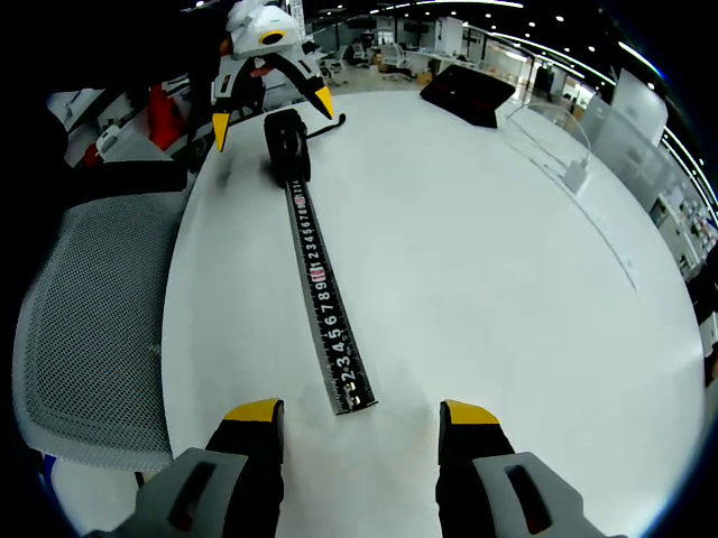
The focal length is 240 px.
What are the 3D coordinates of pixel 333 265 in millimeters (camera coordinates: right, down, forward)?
(-23, -17, 197)

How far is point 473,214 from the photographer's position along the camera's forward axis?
22.6cm

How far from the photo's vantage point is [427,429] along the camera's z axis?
131mm

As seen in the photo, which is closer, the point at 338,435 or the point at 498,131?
the point at 338,435

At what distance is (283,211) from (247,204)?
0.056 meters

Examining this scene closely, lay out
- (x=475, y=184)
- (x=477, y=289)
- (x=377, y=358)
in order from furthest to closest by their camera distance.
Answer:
(x=475, y=184)
(x=477, y=289)
(x=377, y=358)

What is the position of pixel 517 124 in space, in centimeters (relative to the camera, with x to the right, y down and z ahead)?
(40.6, -41.9, 41.0)

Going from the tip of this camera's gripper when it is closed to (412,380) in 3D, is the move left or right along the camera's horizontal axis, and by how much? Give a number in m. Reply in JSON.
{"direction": "right", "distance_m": 0.030}

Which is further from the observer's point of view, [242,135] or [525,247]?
[242,135]

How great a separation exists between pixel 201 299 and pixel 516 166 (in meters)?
0.462

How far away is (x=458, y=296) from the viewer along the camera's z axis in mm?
179

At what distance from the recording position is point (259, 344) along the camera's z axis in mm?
164

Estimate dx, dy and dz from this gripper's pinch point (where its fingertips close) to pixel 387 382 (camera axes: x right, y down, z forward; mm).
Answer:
(14, 3, 24)

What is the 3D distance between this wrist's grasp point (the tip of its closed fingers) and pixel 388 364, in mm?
34

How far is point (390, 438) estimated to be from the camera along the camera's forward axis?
0.130m

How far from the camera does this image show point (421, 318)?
6.75 inches

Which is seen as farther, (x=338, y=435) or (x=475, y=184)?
(x=475, y=184)

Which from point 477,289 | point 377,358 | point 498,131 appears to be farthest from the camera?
point 498,131

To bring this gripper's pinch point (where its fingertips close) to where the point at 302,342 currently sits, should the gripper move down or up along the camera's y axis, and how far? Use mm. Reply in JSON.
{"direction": "up", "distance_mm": 21}

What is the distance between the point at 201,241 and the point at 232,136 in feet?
1.113

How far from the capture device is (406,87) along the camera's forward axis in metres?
2.374

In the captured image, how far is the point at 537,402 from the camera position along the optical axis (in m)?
0.131

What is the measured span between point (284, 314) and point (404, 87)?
356.5 cm

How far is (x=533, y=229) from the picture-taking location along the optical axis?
0.716 feet

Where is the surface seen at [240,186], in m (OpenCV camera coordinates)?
(-0.163, -0.134, 0.272)

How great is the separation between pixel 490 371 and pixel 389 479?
0.340 feet

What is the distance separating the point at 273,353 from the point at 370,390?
7.6 centimetres
